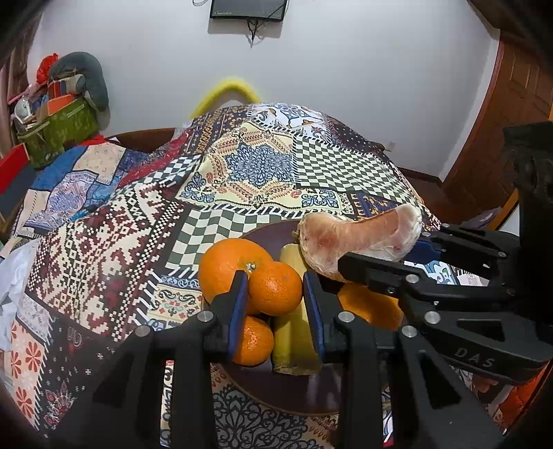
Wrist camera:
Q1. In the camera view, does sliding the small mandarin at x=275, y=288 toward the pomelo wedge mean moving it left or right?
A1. right

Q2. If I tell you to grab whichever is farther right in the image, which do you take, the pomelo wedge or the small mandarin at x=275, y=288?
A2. the pomelo wedge

